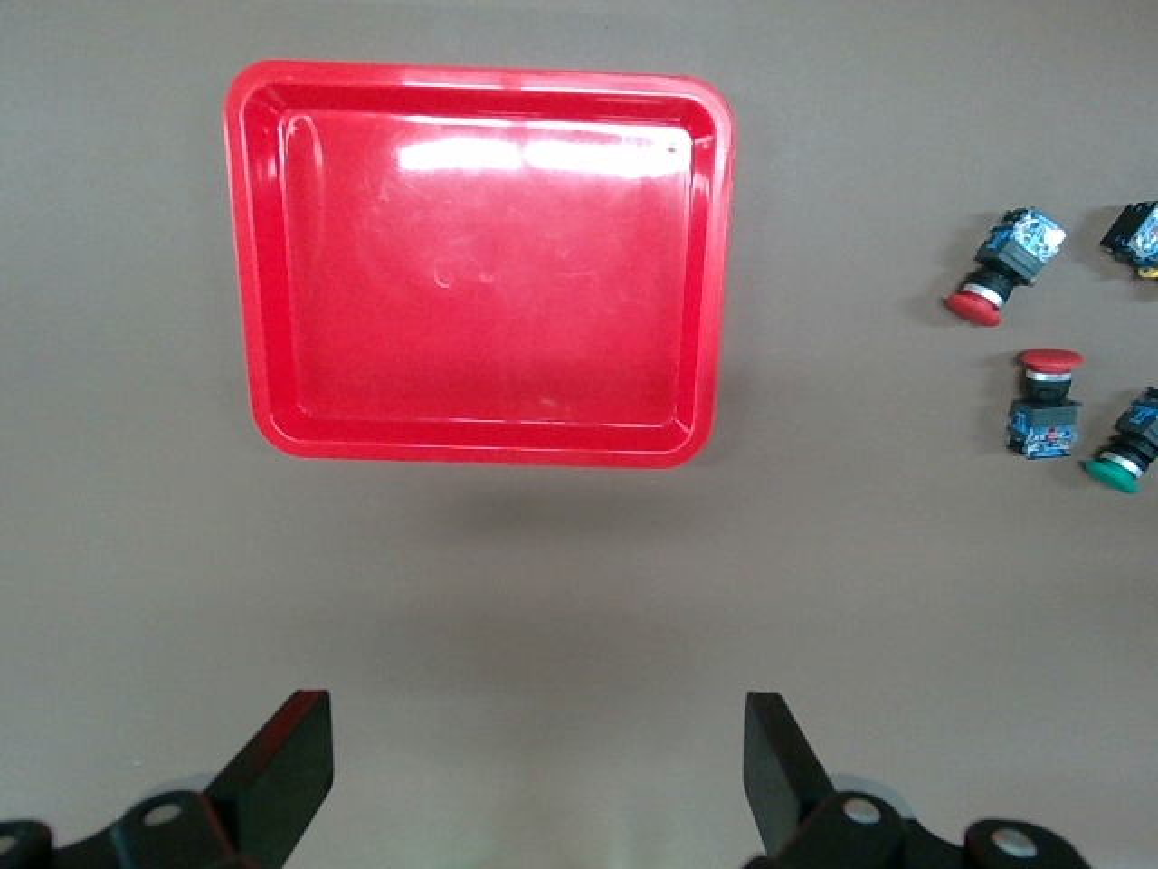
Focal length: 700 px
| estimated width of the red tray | 0.332 metres |
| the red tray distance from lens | 0.503 metres |
